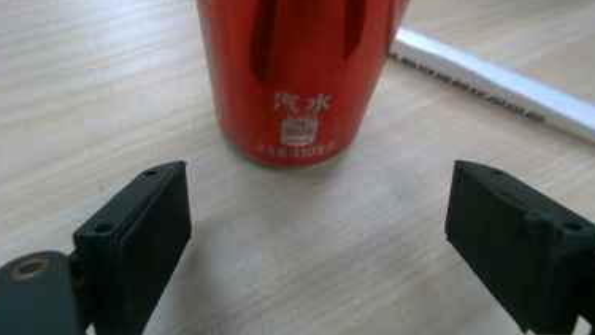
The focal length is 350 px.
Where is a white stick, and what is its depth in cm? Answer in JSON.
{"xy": [532, 99], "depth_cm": 14.0}
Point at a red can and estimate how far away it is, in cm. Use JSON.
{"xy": [299, 23], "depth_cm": 7.5}
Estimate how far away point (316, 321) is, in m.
0.102
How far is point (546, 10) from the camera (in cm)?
19.4
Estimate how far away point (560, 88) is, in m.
0.162
